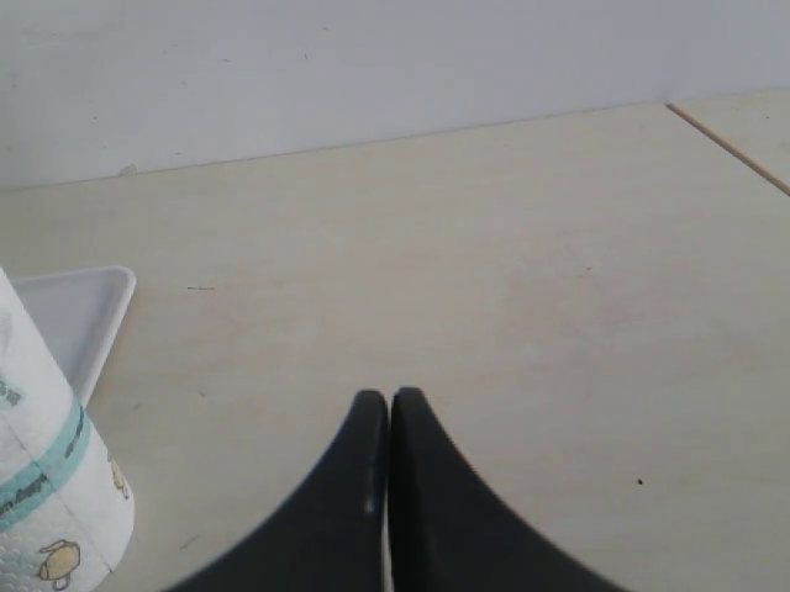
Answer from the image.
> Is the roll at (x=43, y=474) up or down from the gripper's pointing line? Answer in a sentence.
To aim directly at the roll at (x=43, y=474), the end effector must shift, in its own frame, down.
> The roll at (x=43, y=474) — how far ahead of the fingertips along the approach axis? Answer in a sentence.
Along the tool axis, the roll at (x=43, y=474) sits beyond the tool tip by 0.106m.
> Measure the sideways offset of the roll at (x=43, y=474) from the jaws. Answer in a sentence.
Seen from the wrist camera, the roll at (x=43, y=474) is offset from the fingertips by 0.141m to the left.
